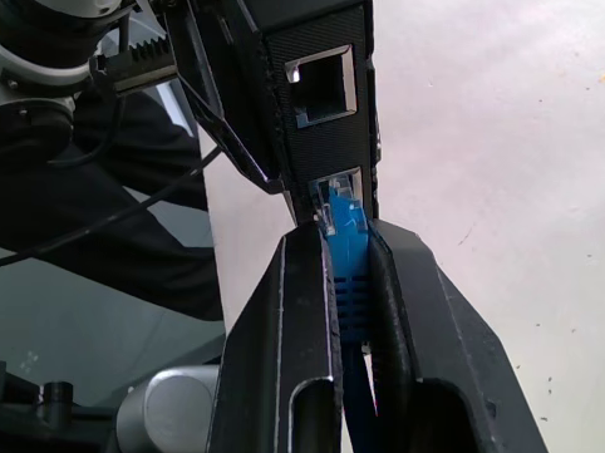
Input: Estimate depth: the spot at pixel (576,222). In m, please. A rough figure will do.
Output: The depth is 0.21 meters.
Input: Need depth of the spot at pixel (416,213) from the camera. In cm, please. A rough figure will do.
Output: Approximately 26 centimeters.
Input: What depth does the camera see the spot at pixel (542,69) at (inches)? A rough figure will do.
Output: The spot at pixel (542,69) sits about 10 inches away.
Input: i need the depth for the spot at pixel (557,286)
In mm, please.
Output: Looks like 200 millimeters.
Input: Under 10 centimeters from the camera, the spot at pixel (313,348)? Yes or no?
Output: Yes
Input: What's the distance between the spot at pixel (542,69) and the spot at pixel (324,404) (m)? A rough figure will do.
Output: About 0.26 meters.
